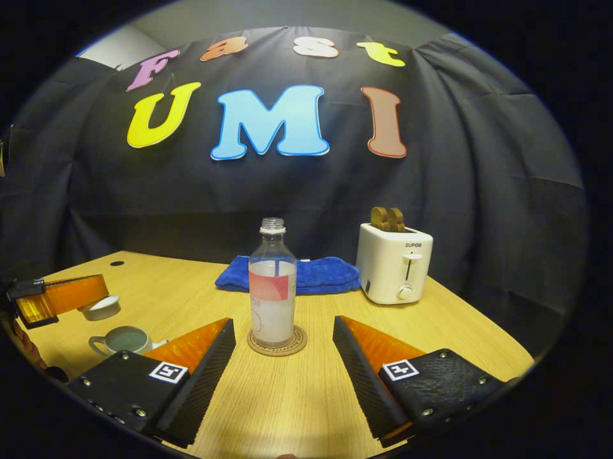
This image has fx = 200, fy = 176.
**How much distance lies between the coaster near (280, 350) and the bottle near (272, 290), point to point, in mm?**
That's roughly 108 mm.

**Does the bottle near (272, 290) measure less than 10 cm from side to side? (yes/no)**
yes

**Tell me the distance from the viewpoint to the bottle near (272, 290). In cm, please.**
21.2 cm from the camera.

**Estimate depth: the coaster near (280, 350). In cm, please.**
22.9 cm or so.

